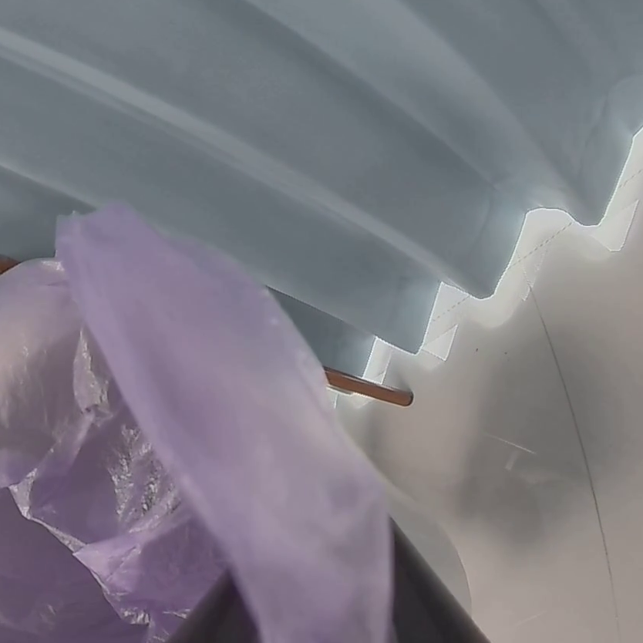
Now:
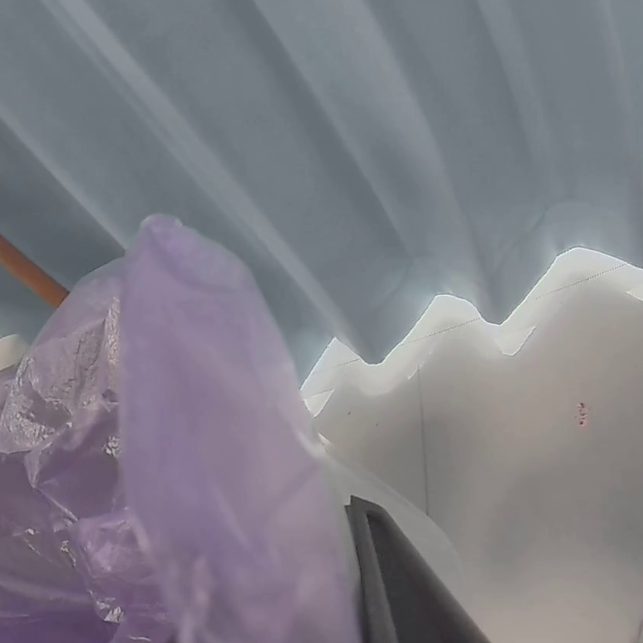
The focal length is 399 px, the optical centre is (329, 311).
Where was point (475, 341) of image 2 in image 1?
[577, 246]
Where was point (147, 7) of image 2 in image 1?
[165, 53]
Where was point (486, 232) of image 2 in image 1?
[555, 137]
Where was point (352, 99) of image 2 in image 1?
[382, 58]
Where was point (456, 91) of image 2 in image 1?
[477, 15]
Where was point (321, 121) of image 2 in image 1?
[361, 88]
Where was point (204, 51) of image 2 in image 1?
[232, 70]
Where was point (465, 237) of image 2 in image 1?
[536, 149]
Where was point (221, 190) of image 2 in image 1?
[295, 186]
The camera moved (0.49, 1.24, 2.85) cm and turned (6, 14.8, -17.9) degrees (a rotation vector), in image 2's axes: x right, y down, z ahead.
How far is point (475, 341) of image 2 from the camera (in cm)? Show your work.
Match in image 1: (577, 246)
Lens distortion: too large to triangulate
Depth ≈ 63.7 cm
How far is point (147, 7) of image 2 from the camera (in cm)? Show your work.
Match in image 1: (165, 53)
Lens distortion: too large to triangulate
Depth ≈ 33.3 cm
